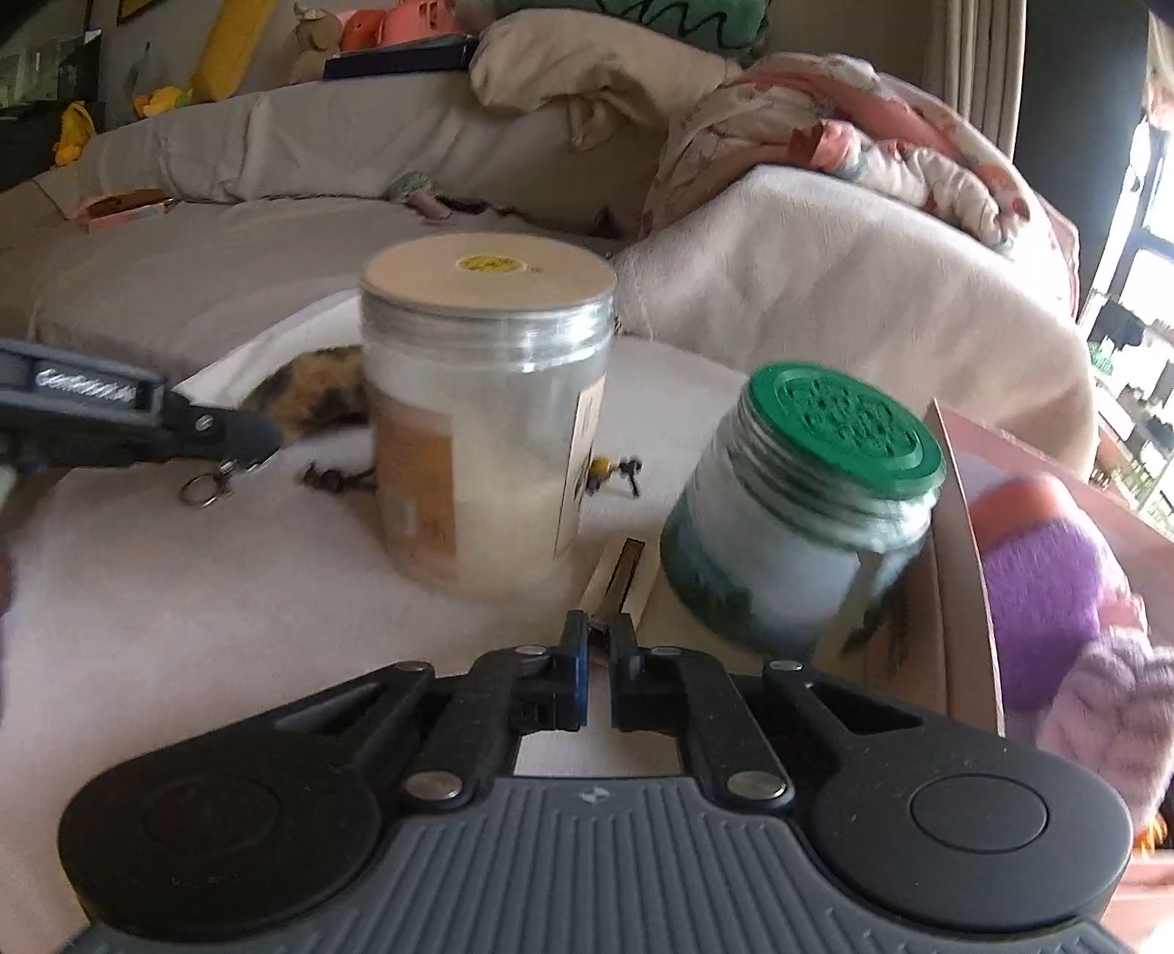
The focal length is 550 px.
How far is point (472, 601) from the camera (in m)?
0.18
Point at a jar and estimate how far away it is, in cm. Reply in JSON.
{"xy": [489, 412], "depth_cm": 13.1}
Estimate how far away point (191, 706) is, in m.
0.12
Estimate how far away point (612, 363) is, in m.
0.31
